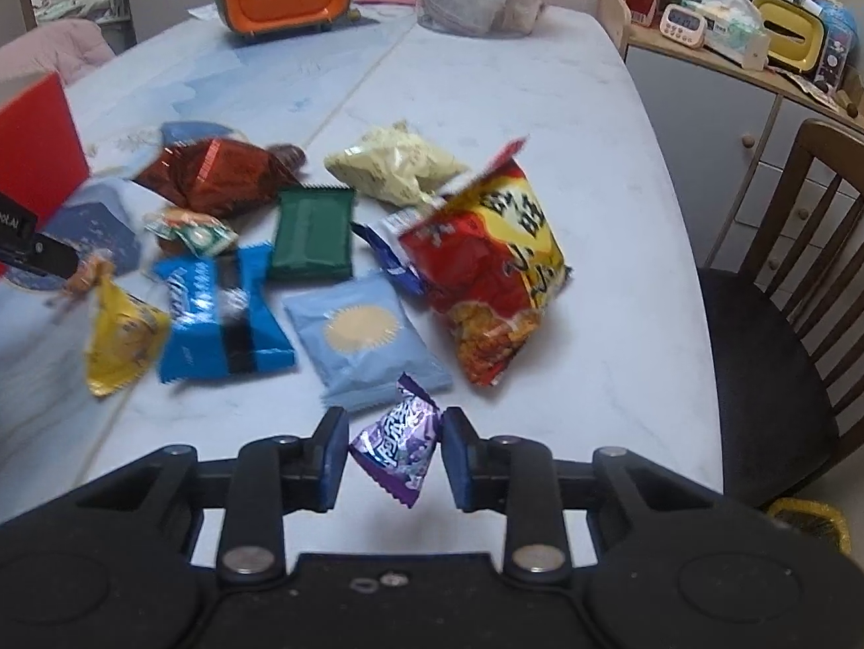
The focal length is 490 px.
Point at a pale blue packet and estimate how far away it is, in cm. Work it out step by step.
Position in the image: (360, 340)
Endpoints: (314, 365), (411, 324)
Size in the image = √((411 - 314)² + (365 - 324)²) = 105 px
Real size ≈ 5.0 cm
Distance from the camera = focal length · real size / size in the image = 490 · 5.0 / 105 = 23.3 cm
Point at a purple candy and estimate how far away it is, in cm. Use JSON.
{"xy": [393, 451], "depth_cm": 13.0}
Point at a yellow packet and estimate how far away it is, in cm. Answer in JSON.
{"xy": [128, 337], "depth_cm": 21.9}
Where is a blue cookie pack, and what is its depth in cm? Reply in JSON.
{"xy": [224, 328], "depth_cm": 22.0}
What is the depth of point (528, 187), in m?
0.226
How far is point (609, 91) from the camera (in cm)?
50.2
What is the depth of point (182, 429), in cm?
21.2
